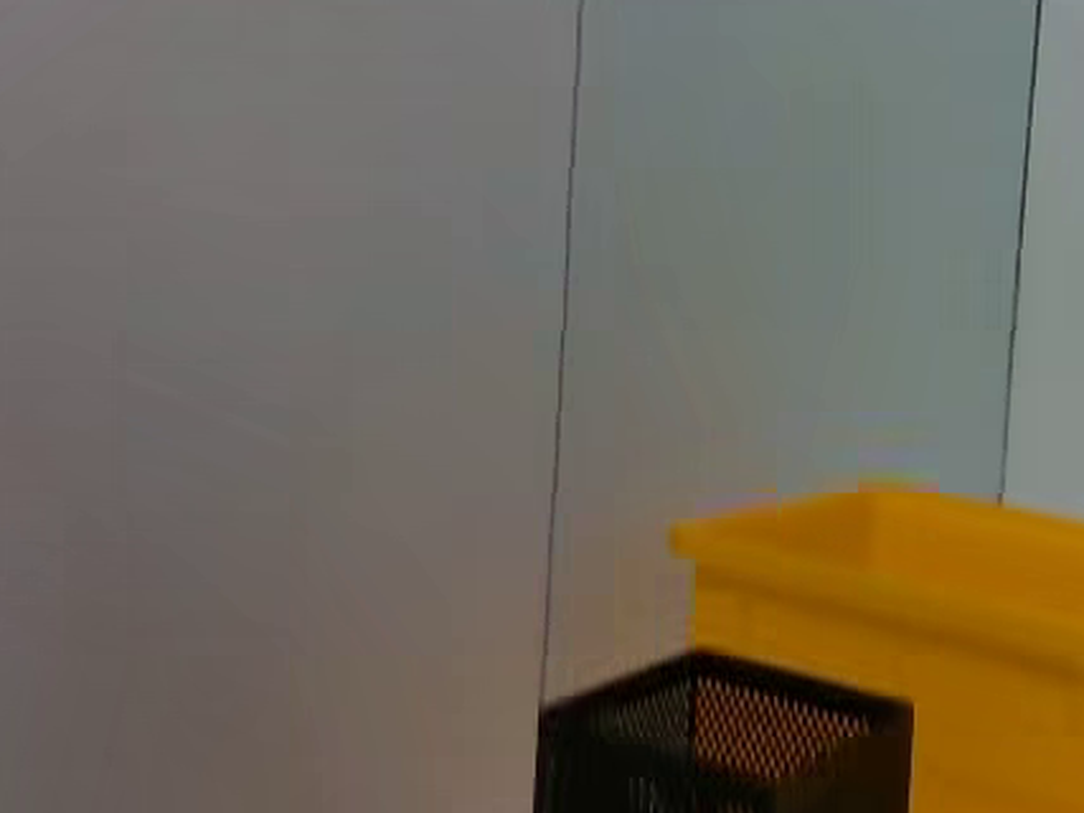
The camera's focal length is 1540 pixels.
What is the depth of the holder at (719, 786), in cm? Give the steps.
Physical size ≈ 9.5 cm
Opposite edges: (536, 776), (910, 776)
Size in pixels = 910 − 536 = 374 px
Distance = focal length × physical size / size in pixels = 1540 × 9.5 / 374 = 39.1 cm
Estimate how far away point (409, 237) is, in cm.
48.9
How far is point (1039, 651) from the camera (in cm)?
46.0
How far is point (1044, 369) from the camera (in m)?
0.90
